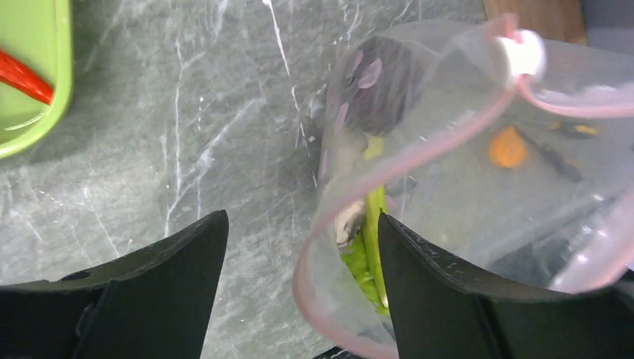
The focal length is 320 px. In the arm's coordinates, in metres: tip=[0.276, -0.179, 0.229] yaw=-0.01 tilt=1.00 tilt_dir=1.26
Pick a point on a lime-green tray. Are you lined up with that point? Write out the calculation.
Lime-green tray: at (36, 22)
Spot straight below the gripper: (227, 205)
Error right in the image ≈ -0.166 m
Error up in the image ≈ 0.157 m
Image right, in the arm's axes = (cos(yaw), sin(yaw)) = (cos(-0.01), sin(-0.01)) = (1.000, -0.010)
Image up, in the arm's axes = (-sin(yaw), cos(yaw)) = (0.010, 1.000)
Move = error right × image right + error up × image up = -0.166 × (1.000, -0.010) + 0.157 × (0.010, 1.000) = (-0.164, 0.159) m
Target = tip + move = (0.276, -0.179) + (-0.164, 0.159) = (0.112, -0.020) m
Length of the move = √((-0.164)² + 0.159²) = 0.228 m
Lined up (within 0.02 m)? 0.228 ≥ 0.02, so no
